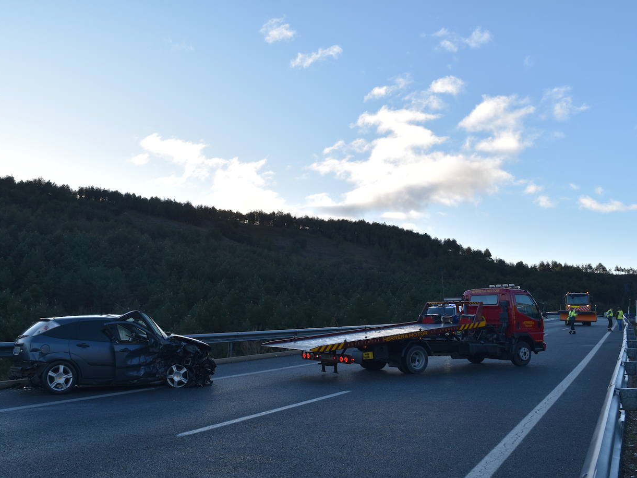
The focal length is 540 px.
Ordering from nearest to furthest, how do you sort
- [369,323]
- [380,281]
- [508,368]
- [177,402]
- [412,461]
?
[412,461]
[177,402]
[508,368]
[369,323]
[380,281]

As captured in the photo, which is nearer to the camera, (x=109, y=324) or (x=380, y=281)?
(x=109, y=324)

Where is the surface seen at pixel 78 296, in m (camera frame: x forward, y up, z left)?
(33.75, -3.65, 15.30)

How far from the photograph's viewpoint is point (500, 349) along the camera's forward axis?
14.3 m

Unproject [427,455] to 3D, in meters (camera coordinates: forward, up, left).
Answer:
(5.86, -2.36, -1.18)

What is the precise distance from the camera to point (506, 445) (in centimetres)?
630

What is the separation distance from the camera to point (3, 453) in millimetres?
5732

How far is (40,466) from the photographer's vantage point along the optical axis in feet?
17.4

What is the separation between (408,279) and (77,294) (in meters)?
45.9

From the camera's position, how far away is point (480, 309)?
14.6 meters

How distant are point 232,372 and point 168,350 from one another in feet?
9.71

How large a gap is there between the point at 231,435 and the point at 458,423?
3.15 m

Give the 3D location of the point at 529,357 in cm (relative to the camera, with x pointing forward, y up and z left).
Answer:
(1492, -328, -580)

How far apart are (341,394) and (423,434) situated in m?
3.22

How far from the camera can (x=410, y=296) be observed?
49696 millimetres

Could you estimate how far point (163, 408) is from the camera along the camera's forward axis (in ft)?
27.5

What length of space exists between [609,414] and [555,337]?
990 inches

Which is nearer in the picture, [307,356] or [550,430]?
[550,430]

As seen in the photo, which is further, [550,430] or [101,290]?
[101,290]

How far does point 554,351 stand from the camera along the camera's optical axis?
19.5m

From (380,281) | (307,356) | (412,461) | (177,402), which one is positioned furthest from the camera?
(380,281)

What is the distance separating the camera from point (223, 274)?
46679 mm

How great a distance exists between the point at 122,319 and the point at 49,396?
1.80 meters
